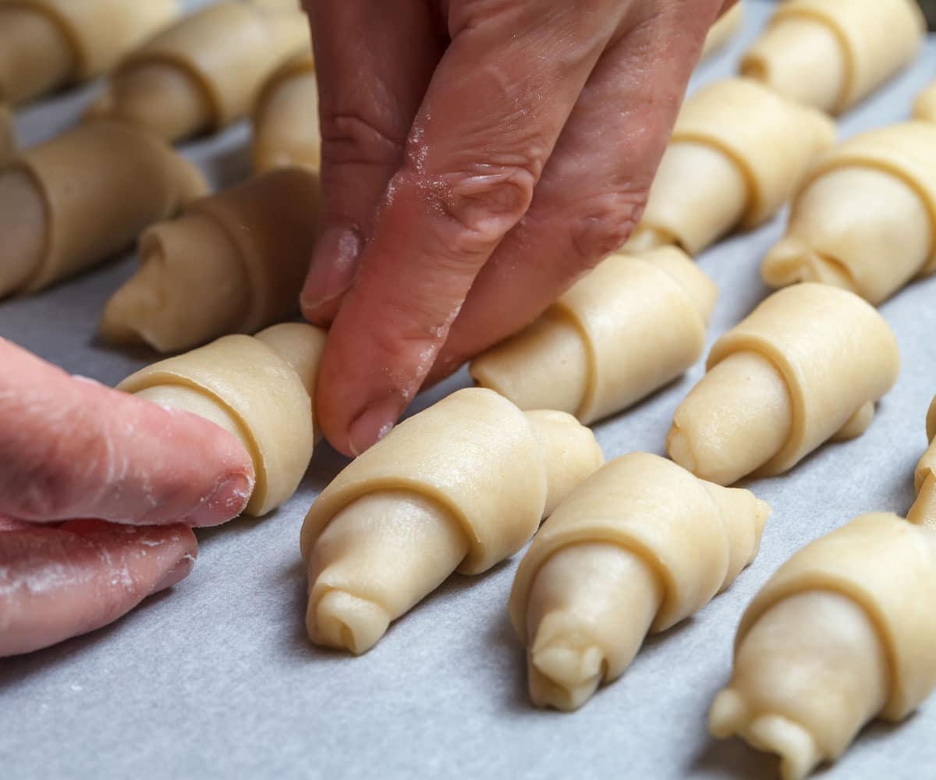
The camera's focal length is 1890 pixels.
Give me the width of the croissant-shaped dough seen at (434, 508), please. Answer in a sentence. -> It's about 1.2 in across.
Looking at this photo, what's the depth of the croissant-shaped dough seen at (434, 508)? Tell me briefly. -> Roughly 13.7 in from the viewpoint.
